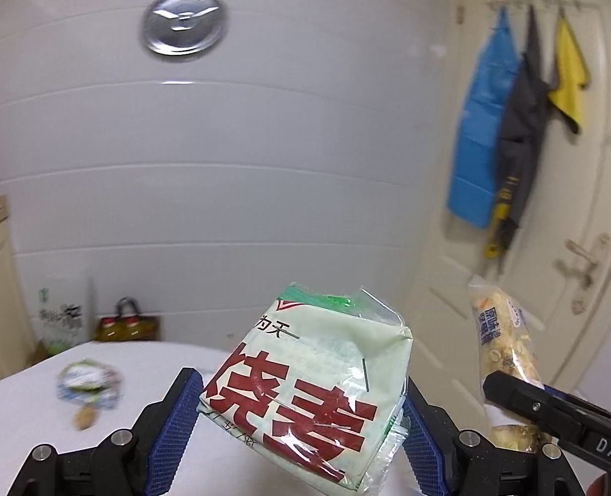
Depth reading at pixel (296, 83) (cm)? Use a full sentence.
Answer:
The camera sees pixel (296, 83) at a depth of 87.9 cm.
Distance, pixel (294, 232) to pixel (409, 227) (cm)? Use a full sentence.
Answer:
The Euclidean distance from pixel (294, 232) to pixel (409, 227) measures 42.5 cm.
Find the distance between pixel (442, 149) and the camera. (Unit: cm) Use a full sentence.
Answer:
Seen from the camera, pixel (442, 149) lies at a depth of 100.3 cm.
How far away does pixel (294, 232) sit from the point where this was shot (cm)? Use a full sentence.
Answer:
The estimated depth of pixel (294, 232) from the camera is 103.9 cm.
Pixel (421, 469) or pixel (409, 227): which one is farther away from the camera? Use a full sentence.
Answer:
Between pixel (421, 469) and pixel (409, 227), the object deeper in the scene is pixel (409, 227).
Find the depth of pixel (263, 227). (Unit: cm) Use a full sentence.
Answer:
The scene depth at pixel (263, 227) is 101.7 cm.
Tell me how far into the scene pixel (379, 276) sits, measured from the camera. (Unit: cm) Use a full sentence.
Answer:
The distance from the camera to pixel (379, 276) is 113.8 cm.
